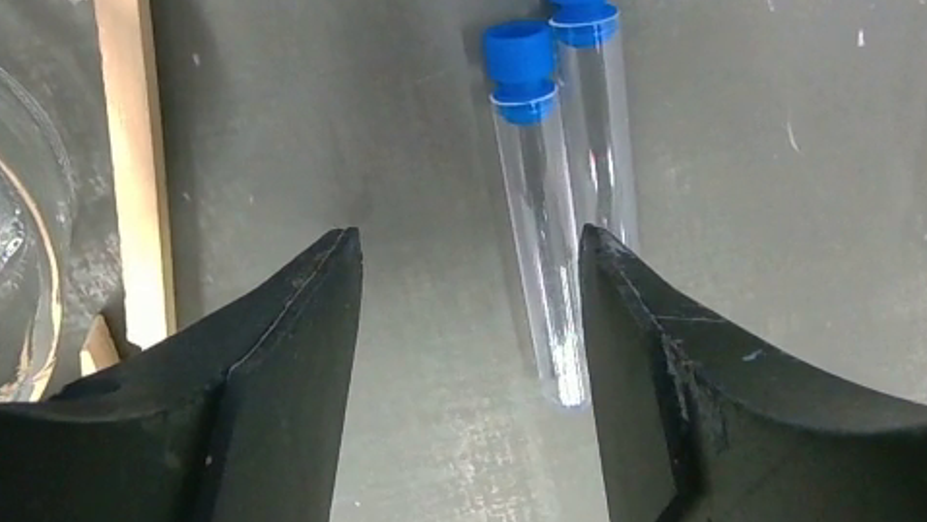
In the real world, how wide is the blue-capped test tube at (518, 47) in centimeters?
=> Best guess: 1.3 centimeters.
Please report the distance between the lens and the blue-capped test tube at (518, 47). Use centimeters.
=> Roughly 13.6 centimeters from the viewpoint.
